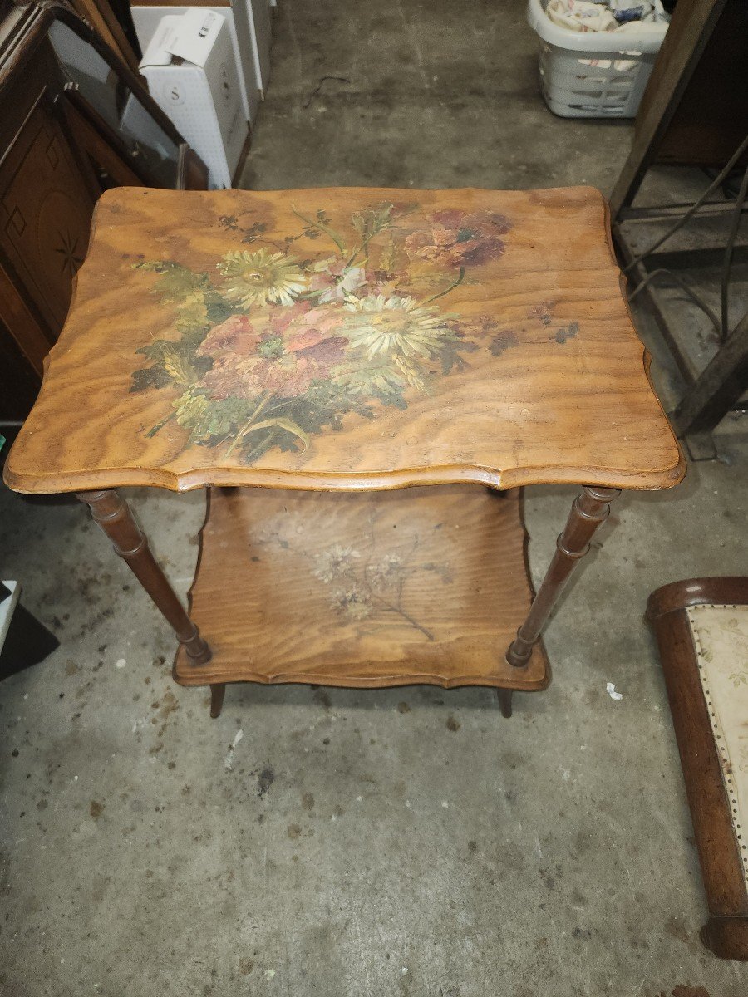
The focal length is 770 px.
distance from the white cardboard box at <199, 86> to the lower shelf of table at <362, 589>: 107.2 cm
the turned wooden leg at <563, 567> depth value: 84.7 cm
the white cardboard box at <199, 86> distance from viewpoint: 149.3 cm
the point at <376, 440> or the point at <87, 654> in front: The point at <376, 440>
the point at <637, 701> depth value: 112.5 cm
